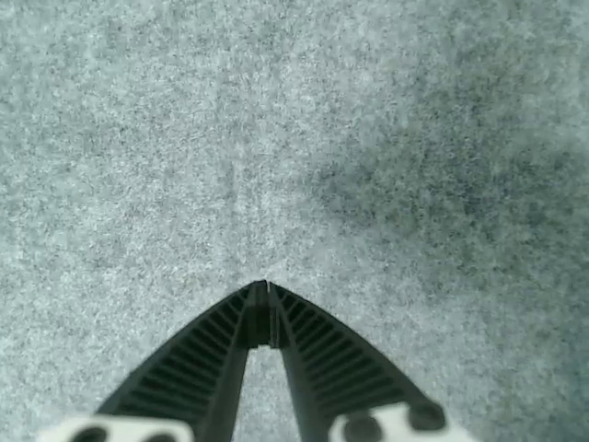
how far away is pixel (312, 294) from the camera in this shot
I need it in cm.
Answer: Roughly 17.9 centimeters
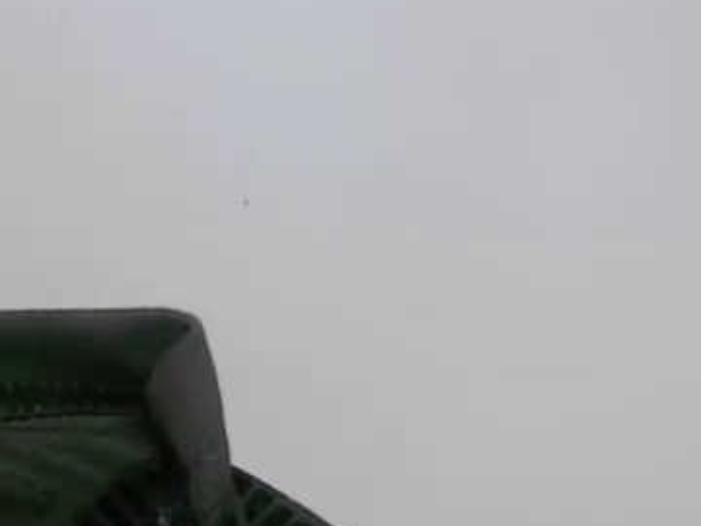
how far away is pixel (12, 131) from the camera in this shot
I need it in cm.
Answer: Roughly 26.3 centimeters
